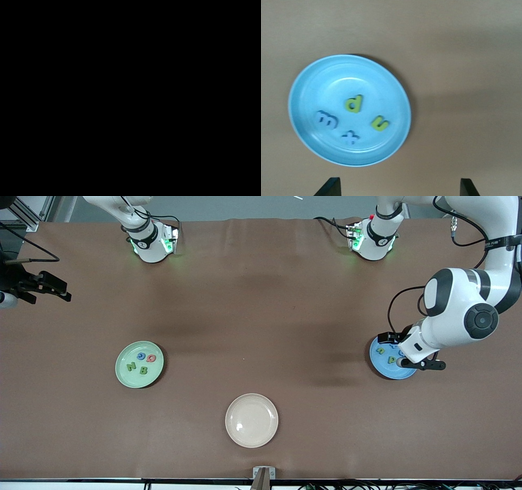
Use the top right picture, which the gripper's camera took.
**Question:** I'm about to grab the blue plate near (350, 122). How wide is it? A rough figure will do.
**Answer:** 20cm

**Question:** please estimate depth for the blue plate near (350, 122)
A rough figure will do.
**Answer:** 36cm

